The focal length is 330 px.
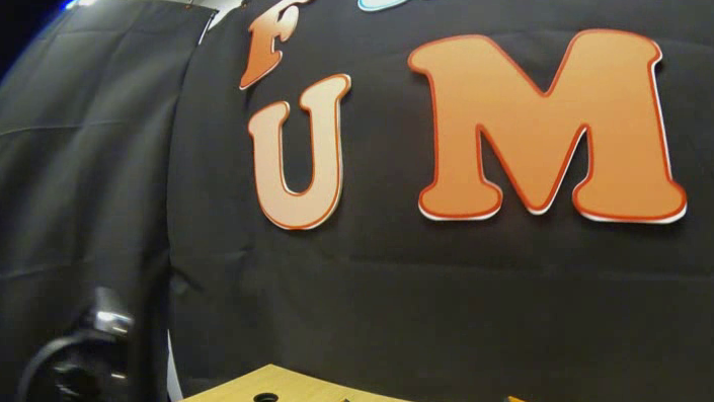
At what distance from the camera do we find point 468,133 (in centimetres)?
41.5

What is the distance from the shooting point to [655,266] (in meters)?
0.27

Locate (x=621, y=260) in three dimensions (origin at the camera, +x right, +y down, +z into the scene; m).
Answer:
(0.321, 0.068, 0.295)

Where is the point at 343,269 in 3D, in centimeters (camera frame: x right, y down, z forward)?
(-2.5, 13.6, 56.0)

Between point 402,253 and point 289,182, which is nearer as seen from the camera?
point 402,253

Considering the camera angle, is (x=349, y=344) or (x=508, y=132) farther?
(x=349, y=344)

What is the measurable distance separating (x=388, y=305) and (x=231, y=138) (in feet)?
2.00

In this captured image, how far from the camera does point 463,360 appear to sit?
43.1cm

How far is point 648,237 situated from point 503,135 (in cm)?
23.8

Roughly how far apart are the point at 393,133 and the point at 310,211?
0.741ft

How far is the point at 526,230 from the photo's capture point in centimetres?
37.2

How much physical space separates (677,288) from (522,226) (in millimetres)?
239

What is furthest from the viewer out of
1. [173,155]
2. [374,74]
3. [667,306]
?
[173,155]

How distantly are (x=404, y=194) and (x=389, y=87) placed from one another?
0.20 meters

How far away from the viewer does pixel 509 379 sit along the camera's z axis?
1.265 ft

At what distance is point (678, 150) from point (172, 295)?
1101 millimetres

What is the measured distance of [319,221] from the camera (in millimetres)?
588

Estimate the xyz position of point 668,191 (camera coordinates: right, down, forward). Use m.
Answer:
(0.357, -0.039, 0.252)

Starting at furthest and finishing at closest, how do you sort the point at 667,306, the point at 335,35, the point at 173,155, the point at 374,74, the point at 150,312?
the point at 173,155
the point at 150,312
the point at 335,35
the point at 374,74
the point at 667,306

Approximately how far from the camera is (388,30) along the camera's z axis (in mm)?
514

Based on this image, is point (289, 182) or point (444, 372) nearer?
point (444, 372)

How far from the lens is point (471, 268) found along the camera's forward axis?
1.377ft

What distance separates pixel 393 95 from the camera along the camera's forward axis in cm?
49.4
